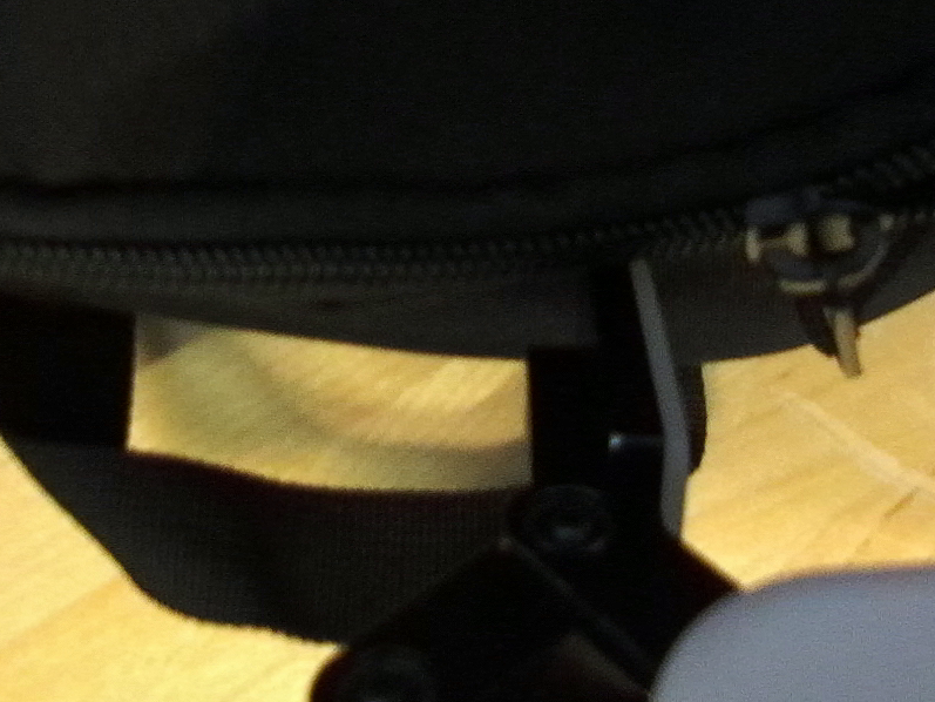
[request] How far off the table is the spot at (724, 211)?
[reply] around 8.7 centimetres
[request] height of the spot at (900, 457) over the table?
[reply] around 0.0 centimetres
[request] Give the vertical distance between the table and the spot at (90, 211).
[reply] around 8.9 centimetres
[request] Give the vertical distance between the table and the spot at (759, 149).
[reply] around 8.8 centimetres
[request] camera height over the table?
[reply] around 21.6 centimetres
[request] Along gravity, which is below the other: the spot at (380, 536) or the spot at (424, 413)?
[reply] the spot at (424, 413)
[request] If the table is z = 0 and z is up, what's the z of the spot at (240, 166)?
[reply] around 8.8 centimetres
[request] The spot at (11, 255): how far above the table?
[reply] around 8.9 centimetres
